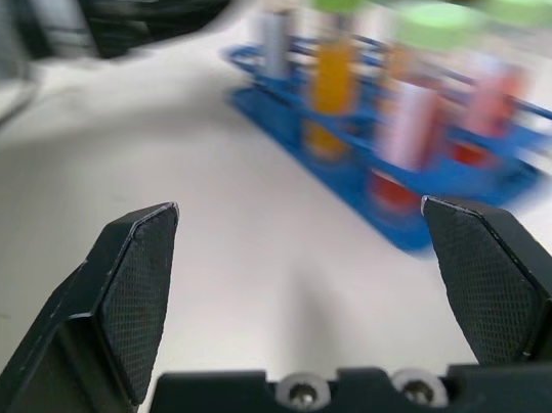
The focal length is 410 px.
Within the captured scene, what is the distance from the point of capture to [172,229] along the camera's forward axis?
0.332ft

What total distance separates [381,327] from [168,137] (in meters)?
0.221

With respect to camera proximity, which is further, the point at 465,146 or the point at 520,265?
the point at 465,146

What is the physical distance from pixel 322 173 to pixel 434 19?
12.3 centimetres

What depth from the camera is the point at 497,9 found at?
18.8cm

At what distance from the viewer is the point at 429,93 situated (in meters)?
0.185

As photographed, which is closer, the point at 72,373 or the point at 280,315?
the point at 72,373

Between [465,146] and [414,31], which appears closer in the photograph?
[414,31]

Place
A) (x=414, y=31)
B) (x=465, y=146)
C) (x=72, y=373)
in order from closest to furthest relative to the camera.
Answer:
(x=72, y=373) → (x=414, y=31) → (x=465, y=146)

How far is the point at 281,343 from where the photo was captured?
18.2 centimetres

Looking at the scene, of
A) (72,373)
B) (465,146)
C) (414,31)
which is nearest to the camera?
(72,373)

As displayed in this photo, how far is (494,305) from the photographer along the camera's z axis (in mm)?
74

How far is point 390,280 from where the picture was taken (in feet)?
0.685

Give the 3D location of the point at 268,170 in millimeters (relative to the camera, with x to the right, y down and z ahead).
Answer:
(-5, -26, 286)

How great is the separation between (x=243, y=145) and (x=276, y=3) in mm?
102

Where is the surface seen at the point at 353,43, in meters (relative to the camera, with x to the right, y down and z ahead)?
(0.046, -0.096, 0.239)

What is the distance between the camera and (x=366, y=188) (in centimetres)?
25.3

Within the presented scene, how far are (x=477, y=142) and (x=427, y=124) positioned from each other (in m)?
0.046

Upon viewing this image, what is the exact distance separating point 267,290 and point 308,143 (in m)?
0.119

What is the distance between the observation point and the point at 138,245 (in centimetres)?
7.7

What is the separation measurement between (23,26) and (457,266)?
261 mm

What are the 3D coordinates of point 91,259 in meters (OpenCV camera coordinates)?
(-0.032, 0.009, 0.070)

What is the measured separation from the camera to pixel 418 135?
0.198 meters
